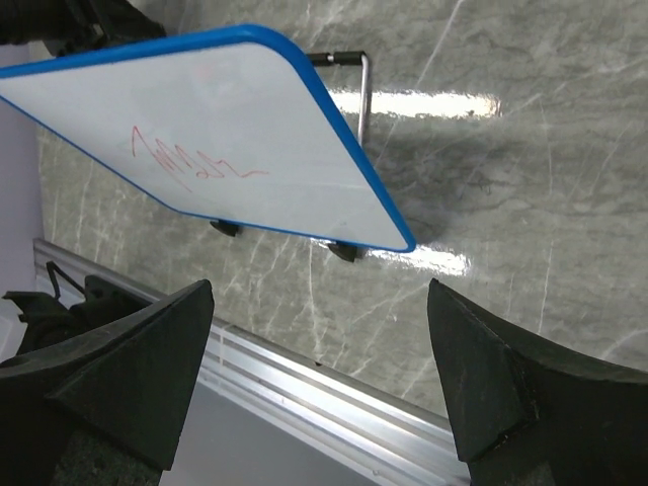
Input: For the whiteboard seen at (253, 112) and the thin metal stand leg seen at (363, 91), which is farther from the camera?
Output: thin metal stand leg
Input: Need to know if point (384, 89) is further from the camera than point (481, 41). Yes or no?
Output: yes
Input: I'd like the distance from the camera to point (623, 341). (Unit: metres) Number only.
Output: 0.263
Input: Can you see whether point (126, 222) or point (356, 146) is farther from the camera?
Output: point (126, 222)
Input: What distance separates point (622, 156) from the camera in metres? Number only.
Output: 0.249
